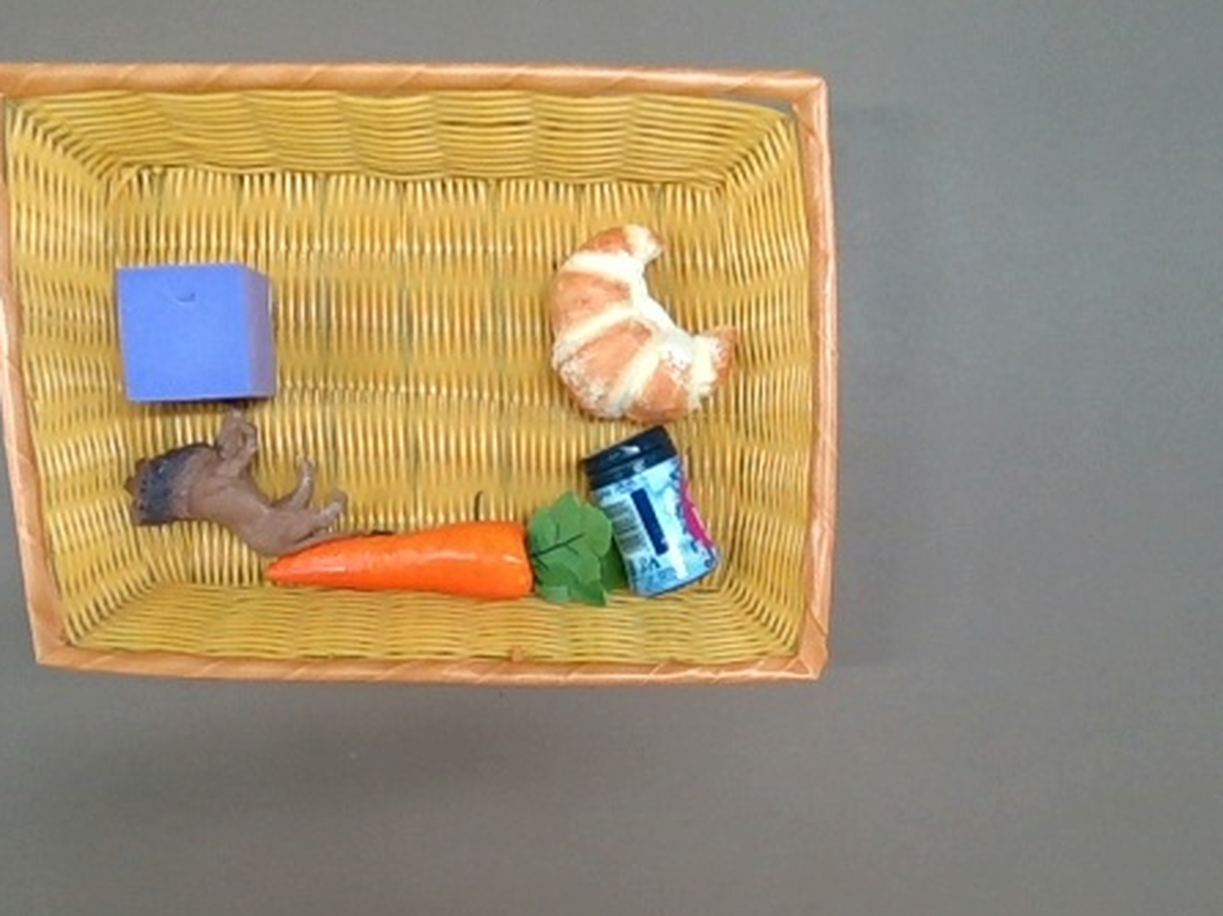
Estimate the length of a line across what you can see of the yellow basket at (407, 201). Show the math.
True size ≈ 28.2 cm
Endpoints: (403, 67), (403, 678)
Size in pixels = 678 - 67 = 611 px
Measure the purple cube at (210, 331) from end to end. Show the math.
True size ≈ 6.9 cm
Endpoints: (118, 335), (268, 329)
Size in pixels = √((268 - 118)² + (335 - 329)²) = 150 px
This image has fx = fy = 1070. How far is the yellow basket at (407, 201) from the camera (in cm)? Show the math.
Distance from the camera = focal length × true size / size in pixels = 1070 × 28.2 / 611 = 49.4 cm
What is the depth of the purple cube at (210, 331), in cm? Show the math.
Distance from the camera = focal length × true size / size in pixels = 1070 × 6.9 / 150 = 49.2 cm
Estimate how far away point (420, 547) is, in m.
0.55
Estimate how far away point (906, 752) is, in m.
0.59
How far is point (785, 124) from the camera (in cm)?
49.1
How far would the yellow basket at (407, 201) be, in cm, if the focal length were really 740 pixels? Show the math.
Distance from the camera = focal length × true size / size in pixels = 740 × 28.2 / 611 = 34.2 cm
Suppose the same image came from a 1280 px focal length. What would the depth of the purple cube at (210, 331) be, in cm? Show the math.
Distance from the camera = focal length × true size / size in pixels = 1280 × 6.9 / 150 = 58.9 cm
